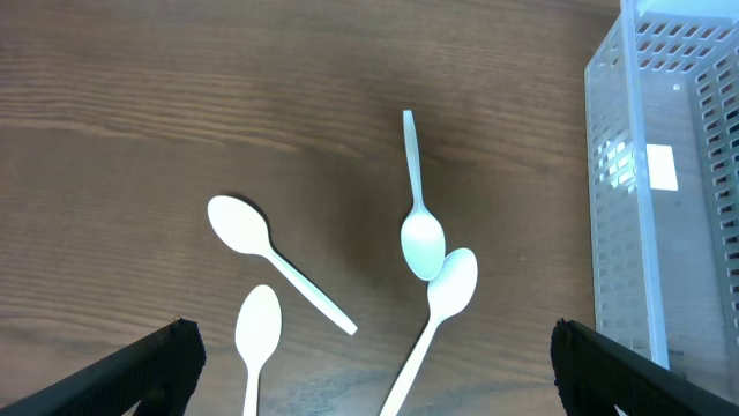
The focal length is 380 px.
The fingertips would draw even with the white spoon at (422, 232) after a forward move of 20.9 cm.
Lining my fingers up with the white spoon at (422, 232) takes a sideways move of 4.2 cm right.
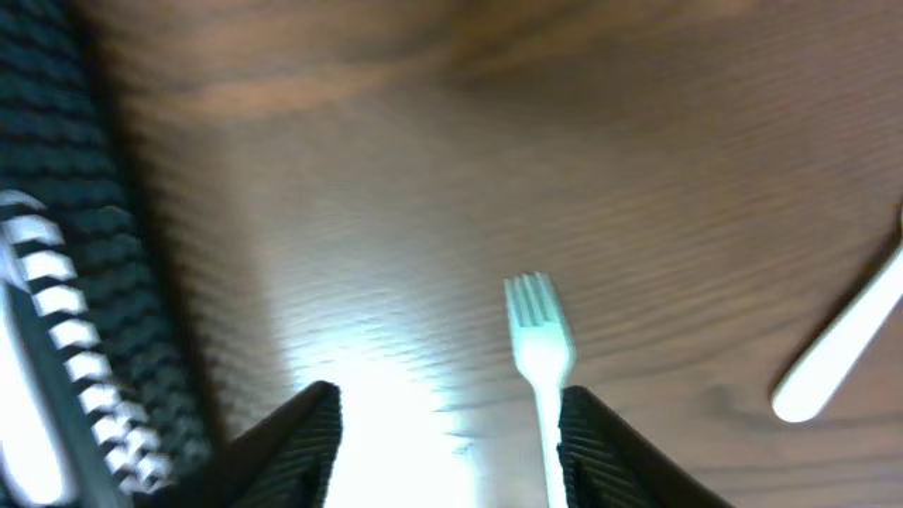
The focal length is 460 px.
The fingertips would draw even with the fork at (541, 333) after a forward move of 12.1 cm.
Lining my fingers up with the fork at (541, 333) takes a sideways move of 4.6 cm right.
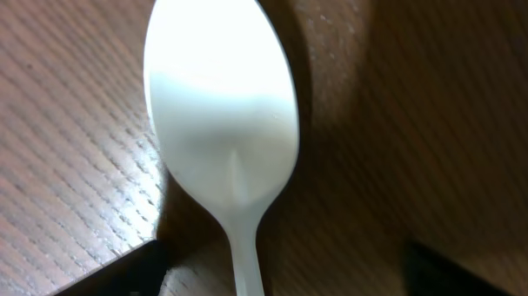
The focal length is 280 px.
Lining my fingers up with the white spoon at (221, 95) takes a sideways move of 1.4 cm left.
